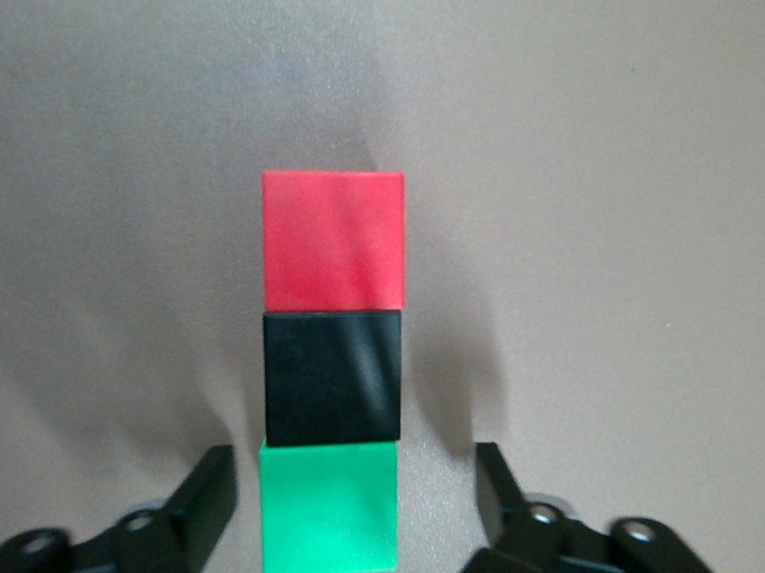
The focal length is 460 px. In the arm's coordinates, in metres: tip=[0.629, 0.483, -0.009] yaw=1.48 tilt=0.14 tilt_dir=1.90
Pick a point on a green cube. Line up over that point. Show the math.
Green cube: at (329, 505)
Spot straight below the gripper: (355, 456)
Error right in the picture ≈ -0.010 m
Error up in the picture ≈ 0.009 m, after correcting for the viewing angle (in raw pixels, the point is below the landing spot)
Picture right, in the arm's axes = (cos(yaw), sin(yaw)) = (cos(1.48), sin(1.48)) = (0.091, 0.996)
Picture up, in the arm's axes = (-sin(yaw), cos(yaw)) = (-0.996, 0.091)
Move = error right × picture right + error up × picture up = -0.010 × (0.091, 0.996) + 0.009 × (-0.996, 0.091) = (-0.010, -0.009) m
New position = tip + move = (0.629, 0.483) + (-0.010, -0.009) = (0.619, 0.474) m
Length of the move = √((-0.010)² + (-0.009)²) = 0.013 m
Lined up already (within 0.02 m)? 0.013 < 0.02, so yes
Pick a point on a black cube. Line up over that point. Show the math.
Black cube: at (332, 376)
Spot straight below the gripper: (355, 456)
Error right in the picture ≈ -0.008 m
Error up in the picture ≈ 0.041 m
Picture right, in the arm's axes = (cos(yaw), sin(yaw)) = (cos(1.48), sin(1.48)) = (0.091, 0.996)
Picture up, in the arm's axes = (-sin(yaw), cos(yaw)) = (-0.996, 0.091)
Move = error right × picture right + error up × picture up = -0.008 × (0.091, 0.996) + 0.041 × (-0.996, 0.091) = (-0.042, -0.004) m
New position = tip + move = (0.629, 0.483) + (-0.042, -0.004) = (0.587, 0.479) m
Length of the move = √((-0.042)² + (-0.004)²) = 0.042 m
Lined up already (within 0.02 m)? 0.042 ≥ 0.02, so no
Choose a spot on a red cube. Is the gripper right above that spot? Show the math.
Red cube: at (332, 239)
Spot straight below the gripper: (355, 456)
Error right in the picture ≈ -0.007 m
Error up in the picture ≈ 0.075 m
Picture right, in the arm's axes = (cos(yaw), sin(yaw)) = (cos(1.48), sin(1.48)) = (0.091, 0.996)
Picture up, in the arm's axes = (-sin(yaw), cos(yaw)) = (-0.996, 0.091)
Move = error right × picture right + error up × picture up = -0.007 × (0.091, 0.996) + 0.075 × (-0.996, 0.091) = (-0.075, 0.000) m
New position = tip + move = (0.629, 0.483) + (-0.075, 0.000) = (0.554, 0.483) m
Length of the move = √((-0.075)² + 0.000²) = 0.075 m
Lined up (within 0.02 m)? 0.075 ≥ 0.02, so no
